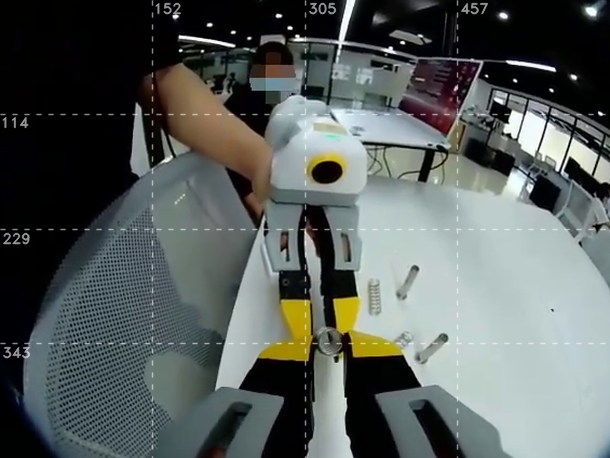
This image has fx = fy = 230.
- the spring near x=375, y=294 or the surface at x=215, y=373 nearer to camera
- The surface at x=215, y=373.
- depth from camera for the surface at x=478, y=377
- 177 millimetres.
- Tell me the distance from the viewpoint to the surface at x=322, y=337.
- 119 millimetres.
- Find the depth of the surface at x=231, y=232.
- 338 millimetres.
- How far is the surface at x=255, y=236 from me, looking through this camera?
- 395 millimetres.
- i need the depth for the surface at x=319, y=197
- 172 millimetres.
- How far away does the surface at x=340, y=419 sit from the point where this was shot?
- 165 millimetres.
